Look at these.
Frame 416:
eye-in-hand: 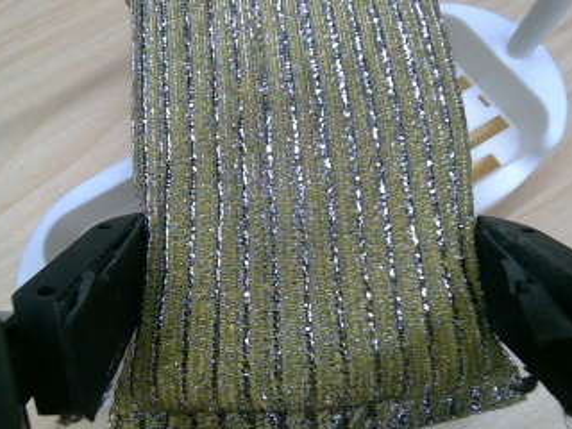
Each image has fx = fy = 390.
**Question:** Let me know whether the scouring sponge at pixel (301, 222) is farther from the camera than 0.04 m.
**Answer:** yep

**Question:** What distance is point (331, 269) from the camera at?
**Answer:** around 0.079 m

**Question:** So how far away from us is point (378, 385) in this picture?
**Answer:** around 0.075 m

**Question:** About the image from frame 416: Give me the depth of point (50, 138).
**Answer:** around 0.144 m

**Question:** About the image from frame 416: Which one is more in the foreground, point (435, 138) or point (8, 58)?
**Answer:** point (435, 138)

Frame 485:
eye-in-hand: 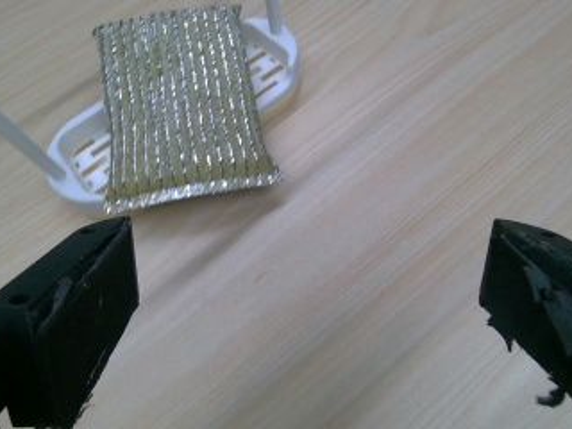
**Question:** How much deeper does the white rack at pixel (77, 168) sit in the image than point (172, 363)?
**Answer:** around 0.038 m

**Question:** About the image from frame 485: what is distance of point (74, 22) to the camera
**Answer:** around 0.302 m

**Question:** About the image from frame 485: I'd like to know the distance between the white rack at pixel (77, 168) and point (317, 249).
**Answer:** around 0.150 m

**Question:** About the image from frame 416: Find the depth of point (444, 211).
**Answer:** around 0.083 m

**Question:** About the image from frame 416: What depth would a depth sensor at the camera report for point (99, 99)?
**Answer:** around 0.147 m

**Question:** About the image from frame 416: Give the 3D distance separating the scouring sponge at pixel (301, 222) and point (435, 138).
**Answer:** around 0.035 m

